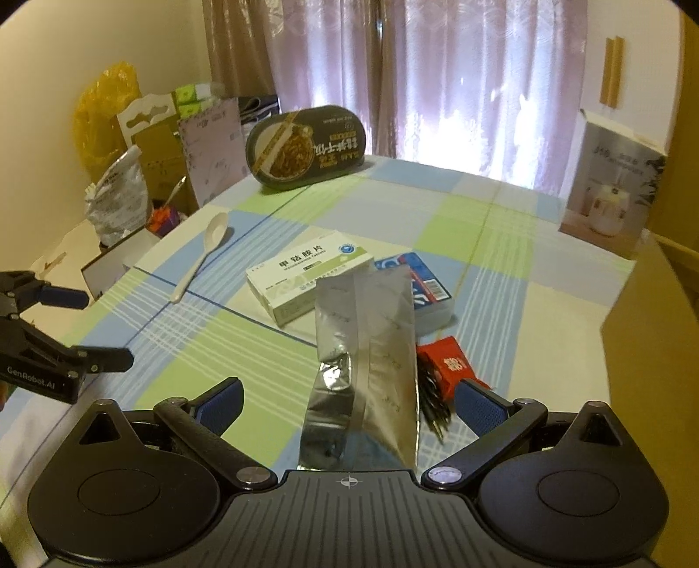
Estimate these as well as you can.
nearest to cam (pixel 74,339|pixel 473,395): pixel 473,395
pixel 519,293 z-depth: 33.0 centimeters
foreground pick, pixel 248,114 vs pixel 430,45: pixel 430,45
